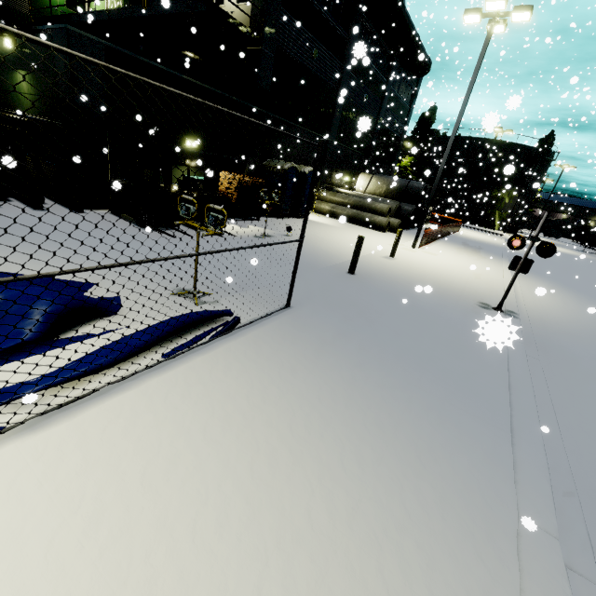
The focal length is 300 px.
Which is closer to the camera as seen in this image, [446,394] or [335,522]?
[335,522]

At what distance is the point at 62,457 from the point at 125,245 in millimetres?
6640

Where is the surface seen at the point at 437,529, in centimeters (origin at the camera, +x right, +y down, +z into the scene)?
(120, 199, 257)

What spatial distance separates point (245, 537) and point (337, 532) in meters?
0.74

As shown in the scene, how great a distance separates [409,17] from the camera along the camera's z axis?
21234 millimetres

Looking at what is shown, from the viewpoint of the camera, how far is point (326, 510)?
2.52 m

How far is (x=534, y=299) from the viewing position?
1195cm

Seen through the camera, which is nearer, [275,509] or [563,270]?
[275,509]

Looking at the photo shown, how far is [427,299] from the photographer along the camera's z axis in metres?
8.36

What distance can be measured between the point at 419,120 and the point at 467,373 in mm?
56745

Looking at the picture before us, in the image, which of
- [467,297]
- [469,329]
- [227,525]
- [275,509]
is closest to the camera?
[227,525]

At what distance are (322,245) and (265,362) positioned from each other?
924 cm

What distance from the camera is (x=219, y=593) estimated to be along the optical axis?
1921mm

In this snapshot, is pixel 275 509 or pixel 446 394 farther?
pixel 446 394

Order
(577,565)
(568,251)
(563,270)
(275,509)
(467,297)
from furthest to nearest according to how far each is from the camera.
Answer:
(568,251) → (563,270) → (467,297) → (577,565) → (275,509)

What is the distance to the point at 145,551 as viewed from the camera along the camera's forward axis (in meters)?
2.04

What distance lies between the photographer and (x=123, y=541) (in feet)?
6.80

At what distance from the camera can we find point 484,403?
14.4 feet

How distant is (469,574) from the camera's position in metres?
2.30

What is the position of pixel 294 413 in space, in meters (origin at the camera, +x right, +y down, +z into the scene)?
(-0.04, 1.34, 3.44)

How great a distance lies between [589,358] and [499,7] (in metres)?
13.3

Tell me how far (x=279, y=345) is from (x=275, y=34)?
1645cm

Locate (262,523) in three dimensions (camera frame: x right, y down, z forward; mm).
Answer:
(-282, 1773, 2340)
